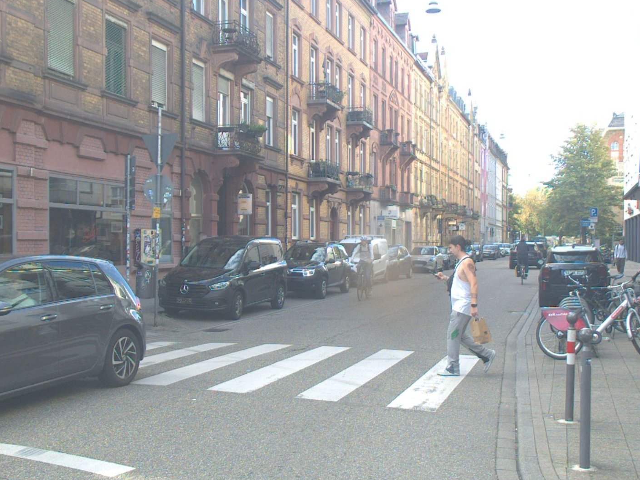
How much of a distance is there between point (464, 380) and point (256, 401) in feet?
9.49

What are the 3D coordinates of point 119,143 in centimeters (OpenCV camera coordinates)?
(-559, -257, 2046)

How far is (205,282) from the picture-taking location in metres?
16.1

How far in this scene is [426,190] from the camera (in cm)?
6570

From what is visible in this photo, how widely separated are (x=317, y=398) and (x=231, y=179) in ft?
66.7

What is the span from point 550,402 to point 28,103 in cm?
1342

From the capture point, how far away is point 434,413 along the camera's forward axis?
697 centimetres

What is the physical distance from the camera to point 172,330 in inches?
568

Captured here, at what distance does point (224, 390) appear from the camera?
787 centimetres

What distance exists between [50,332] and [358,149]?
124 ft

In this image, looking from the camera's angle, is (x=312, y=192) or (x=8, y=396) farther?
(x=312, y=192)

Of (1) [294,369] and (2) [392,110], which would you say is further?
(2) [392,110]

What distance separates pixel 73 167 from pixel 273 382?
12.2 m

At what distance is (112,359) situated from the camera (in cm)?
777

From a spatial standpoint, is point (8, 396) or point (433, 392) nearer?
point (8, 396)

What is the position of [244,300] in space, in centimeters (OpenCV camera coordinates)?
(-175, 133, 1694)

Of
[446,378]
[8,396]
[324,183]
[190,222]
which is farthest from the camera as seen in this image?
[324,183]

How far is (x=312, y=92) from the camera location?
119 ft

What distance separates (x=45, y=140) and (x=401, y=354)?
36.1ft

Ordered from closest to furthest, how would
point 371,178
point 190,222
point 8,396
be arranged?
point 8,396 → point 190,222 → point 371,178

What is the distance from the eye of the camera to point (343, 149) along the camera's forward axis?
41.3 metres

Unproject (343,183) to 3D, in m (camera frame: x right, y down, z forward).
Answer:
(1.30, -3.00, 41.00)

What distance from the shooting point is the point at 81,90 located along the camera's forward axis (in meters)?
18.8
